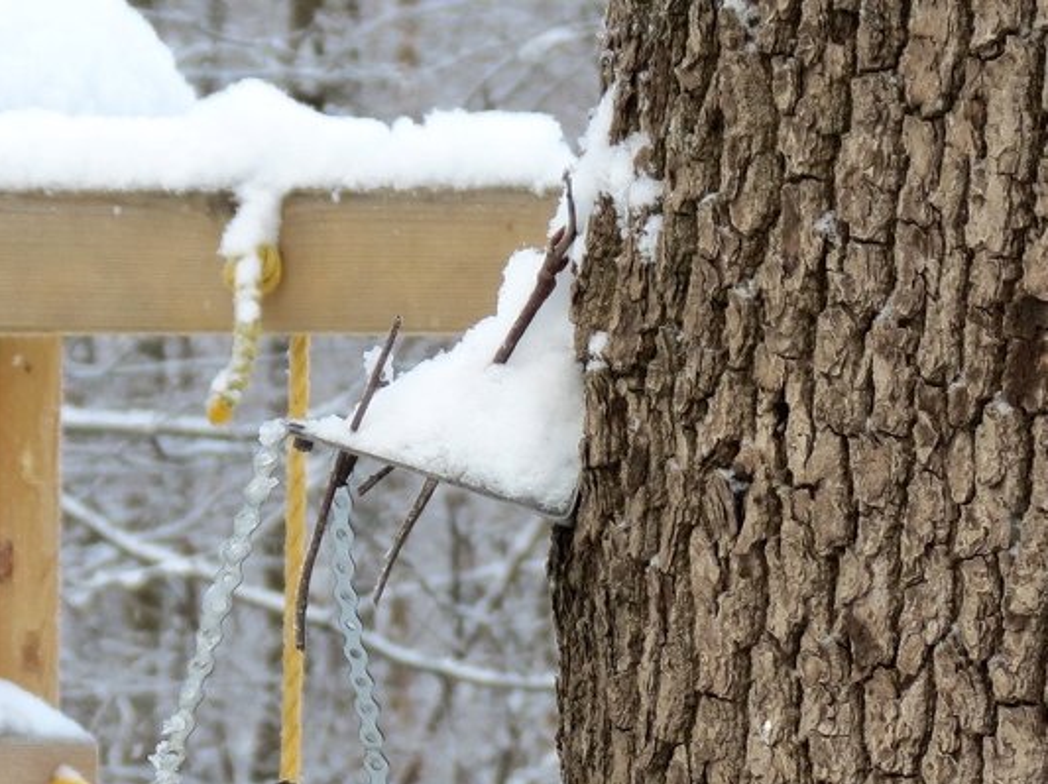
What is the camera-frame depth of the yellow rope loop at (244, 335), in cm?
715.2
